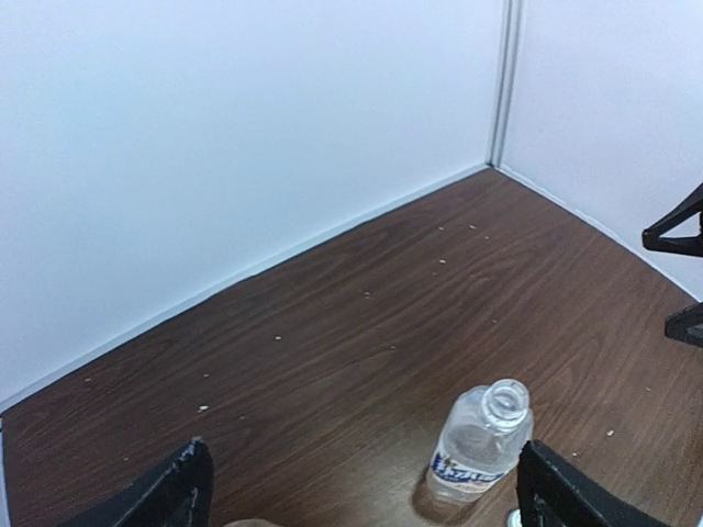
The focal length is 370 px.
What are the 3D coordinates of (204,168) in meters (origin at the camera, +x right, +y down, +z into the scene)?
(-0.213, -0.145, 0.460)

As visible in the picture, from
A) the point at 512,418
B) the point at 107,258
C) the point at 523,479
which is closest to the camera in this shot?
the point at 523,479

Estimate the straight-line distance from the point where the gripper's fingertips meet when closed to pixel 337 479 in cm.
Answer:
30.7

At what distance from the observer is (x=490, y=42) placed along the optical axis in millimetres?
623

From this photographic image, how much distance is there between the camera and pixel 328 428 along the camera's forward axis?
39.5 cm

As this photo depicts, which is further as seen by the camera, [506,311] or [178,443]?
[506,311]

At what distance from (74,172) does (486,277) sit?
597mm

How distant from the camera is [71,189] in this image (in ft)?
1.163

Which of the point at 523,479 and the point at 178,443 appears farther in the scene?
the point at 178,443

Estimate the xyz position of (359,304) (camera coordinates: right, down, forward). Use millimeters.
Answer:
(-2, 43, 525)

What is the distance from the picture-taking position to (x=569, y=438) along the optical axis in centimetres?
35.9

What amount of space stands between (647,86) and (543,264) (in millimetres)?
386

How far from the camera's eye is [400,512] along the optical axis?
322mm

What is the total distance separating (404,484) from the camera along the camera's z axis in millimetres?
344

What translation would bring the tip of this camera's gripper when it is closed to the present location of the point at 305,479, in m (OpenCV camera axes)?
(-0.060, 0.166, 0.259)

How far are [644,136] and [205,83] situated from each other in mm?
720

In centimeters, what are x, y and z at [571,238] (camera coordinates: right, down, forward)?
(39.2, -6.7, 61.1)

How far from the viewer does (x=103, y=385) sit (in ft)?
1.414

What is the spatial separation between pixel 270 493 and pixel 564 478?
0.360 metres

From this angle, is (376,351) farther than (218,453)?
Yes

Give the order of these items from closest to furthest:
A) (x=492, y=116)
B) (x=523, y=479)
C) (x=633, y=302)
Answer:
(x=523, y=479)
(x=633, y=302)
(x=492, y=116)

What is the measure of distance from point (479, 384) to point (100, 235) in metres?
0.529

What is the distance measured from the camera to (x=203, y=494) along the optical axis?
0.085m

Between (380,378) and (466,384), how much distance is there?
106mm

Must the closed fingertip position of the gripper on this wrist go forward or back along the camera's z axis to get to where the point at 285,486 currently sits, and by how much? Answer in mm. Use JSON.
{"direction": "forward", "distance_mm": 252}

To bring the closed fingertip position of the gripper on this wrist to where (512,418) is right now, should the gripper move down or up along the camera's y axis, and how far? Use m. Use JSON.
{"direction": "down", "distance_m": 0.040}

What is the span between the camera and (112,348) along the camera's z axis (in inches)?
18.87
